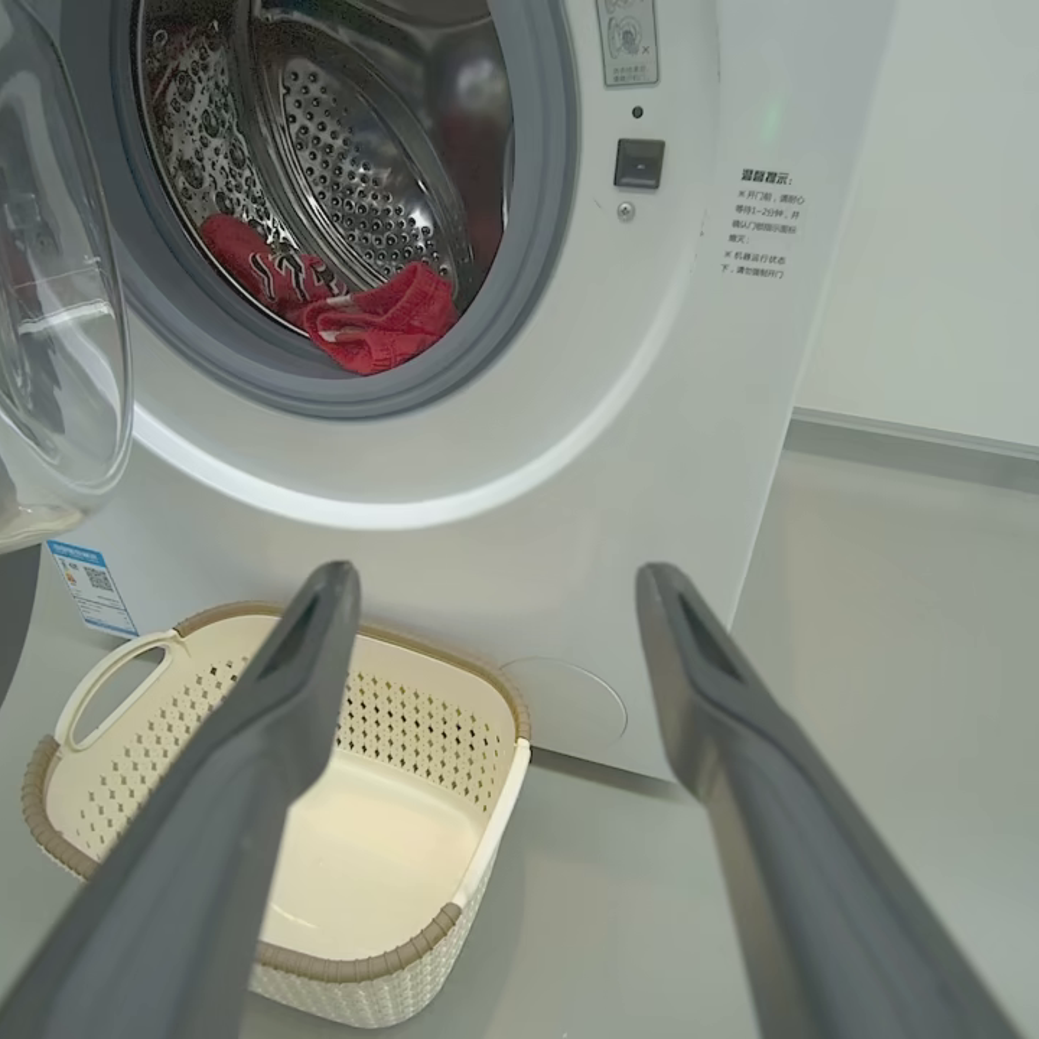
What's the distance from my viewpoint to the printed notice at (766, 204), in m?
0.300 m
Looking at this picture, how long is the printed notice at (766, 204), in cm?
4.4 cm
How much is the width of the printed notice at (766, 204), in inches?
1.2 in
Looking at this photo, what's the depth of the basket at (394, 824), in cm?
53.5 cm
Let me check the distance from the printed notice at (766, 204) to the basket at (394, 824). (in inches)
18.6 in
